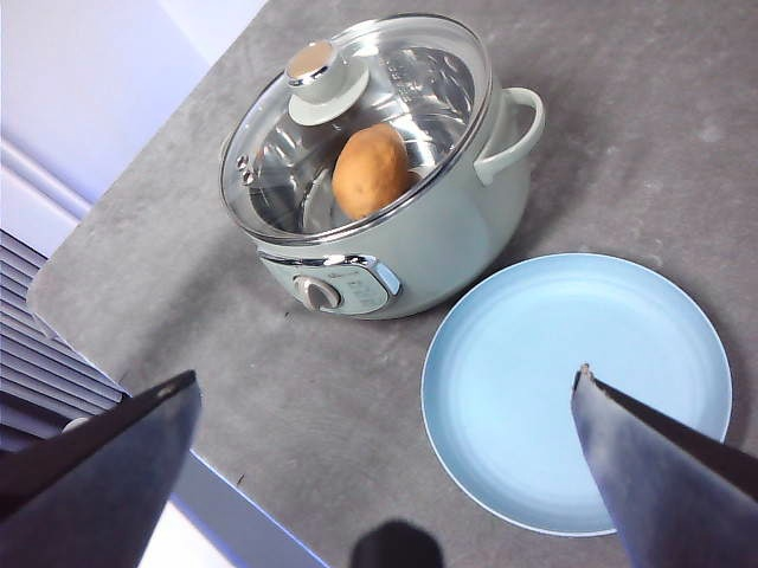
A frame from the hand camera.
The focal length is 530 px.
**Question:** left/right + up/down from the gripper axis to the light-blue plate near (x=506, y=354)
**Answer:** right 92 millimetres, then down 129 millimetres

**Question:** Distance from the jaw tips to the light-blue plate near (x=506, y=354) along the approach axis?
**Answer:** 249 millimetres

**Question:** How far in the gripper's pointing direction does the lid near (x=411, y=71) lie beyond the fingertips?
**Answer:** 381 millimetres

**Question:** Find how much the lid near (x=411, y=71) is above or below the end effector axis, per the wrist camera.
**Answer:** up 75 millimetres

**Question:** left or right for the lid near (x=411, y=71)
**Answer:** right

